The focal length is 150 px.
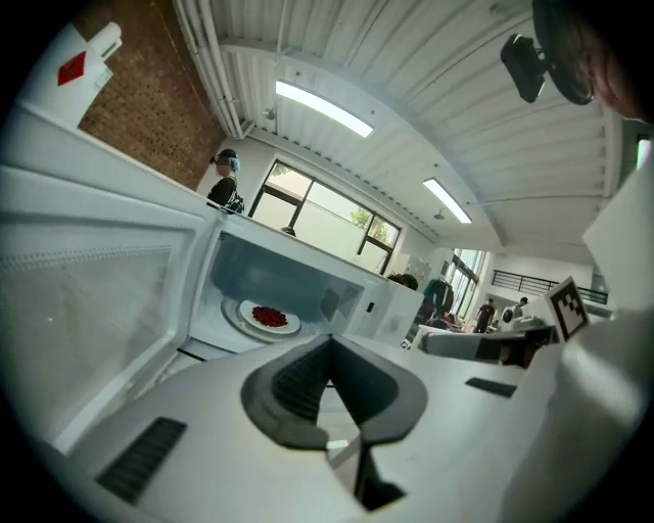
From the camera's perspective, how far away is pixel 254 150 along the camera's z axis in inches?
87.91

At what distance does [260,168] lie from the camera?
2317 millimetres

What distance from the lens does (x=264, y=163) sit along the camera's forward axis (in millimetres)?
2325

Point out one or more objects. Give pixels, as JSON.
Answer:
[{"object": "open door", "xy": [83, 306]}, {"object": "plate", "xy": [289, 325]}]

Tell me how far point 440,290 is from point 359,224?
241.9 cm

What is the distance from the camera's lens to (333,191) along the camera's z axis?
9.432 feet

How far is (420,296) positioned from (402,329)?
7.8 cm

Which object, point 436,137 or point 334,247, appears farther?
point 334,247

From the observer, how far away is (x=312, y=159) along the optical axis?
2416 mm

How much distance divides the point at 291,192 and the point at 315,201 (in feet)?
1.55

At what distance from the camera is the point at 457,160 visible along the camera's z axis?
1268mm

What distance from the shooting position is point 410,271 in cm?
274.1

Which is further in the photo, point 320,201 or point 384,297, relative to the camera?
point 320,201

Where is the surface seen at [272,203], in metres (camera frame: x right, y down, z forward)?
(-1.005, -1.028, 2.635)

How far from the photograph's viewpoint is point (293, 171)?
8.648 feet

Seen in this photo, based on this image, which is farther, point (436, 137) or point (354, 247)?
point (354, 247)

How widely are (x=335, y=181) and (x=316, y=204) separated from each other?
0.57 m

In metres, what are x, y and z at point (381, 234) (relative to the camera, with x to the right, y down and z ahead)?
(1.177, -0.553, 3.209)
